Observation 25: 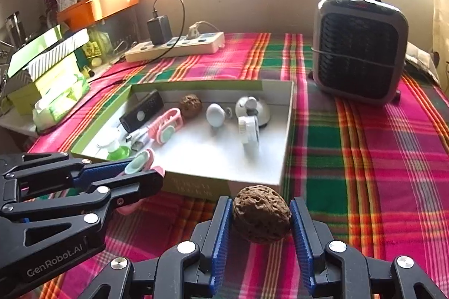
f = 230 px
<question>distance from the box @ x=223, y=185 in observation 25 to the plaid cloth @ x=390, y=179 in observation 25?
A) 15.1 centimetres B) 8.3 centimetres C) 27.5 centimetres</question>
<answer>A)</answer>
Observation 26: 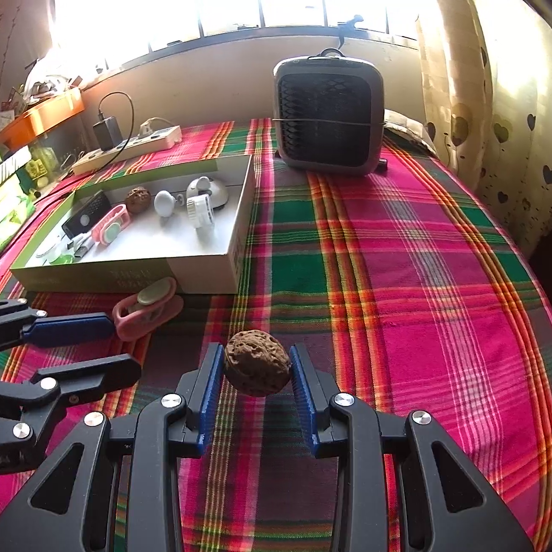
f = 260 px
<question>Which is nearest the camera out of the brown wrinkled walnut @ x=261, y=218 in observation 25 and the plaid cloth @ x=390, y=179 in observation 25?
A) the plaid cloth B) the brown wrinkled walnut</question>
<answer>B)</answer>
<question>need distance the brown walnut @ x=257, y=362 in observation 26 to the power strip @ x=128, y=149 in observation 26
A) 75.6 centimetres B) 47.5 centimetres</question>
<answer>B)</answer>
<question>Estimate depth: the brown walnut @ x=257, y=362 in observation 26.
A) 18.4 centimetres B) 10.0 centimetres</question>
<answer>B)</answer>
